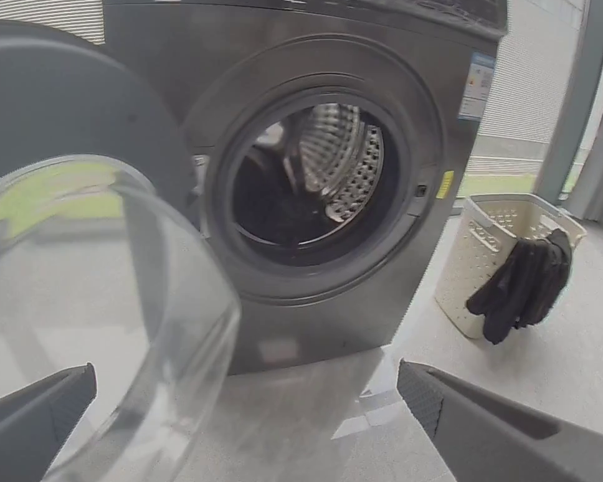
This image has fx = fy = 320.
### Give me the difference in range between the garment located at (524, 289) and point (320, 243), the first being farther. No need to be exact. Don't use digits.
ten centimetres

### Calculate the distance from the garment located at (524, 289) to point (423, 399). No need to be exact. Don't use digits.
eighty-four centimetres

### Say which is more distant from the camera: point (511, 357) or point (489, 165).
point (489, 165)

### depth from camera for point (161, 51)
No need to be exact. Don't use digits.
thirty centimetres

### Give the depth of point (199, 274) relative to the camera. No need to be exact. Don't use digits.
twenty-nine centimetres

